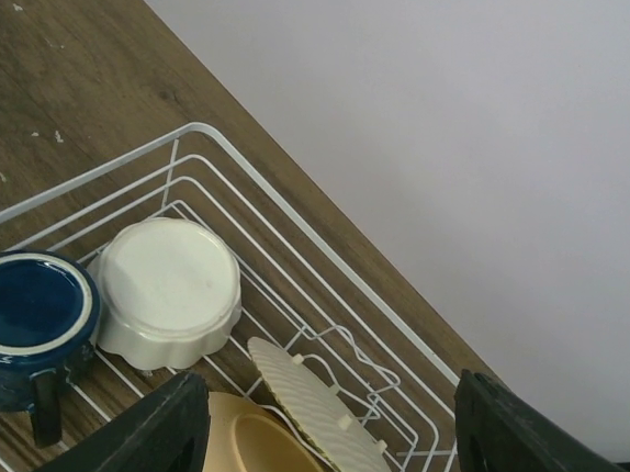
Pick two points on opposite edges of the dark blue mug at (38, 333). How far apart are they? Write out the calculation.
Physical size: about 12.6 cm
Edges: (38, 251), (38, 446)
Size in the image = 446 - 251 = 195 px
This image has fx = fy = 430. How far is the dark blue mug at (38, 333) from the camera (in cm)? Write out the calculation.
Distance = focal length * physical size / size in the image = 430 * 12.6 / 195 = 27.8 cm
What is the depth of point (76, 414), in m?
0.335
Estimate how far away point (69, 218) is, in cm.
38.6
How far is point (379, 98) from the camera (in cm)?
48.6
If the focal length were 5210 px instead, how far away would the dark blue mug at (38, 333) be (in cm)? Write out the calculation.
Distance = focal length * physical size / size in the image = 5210 * 12.6 / 195 = 336.6 cm
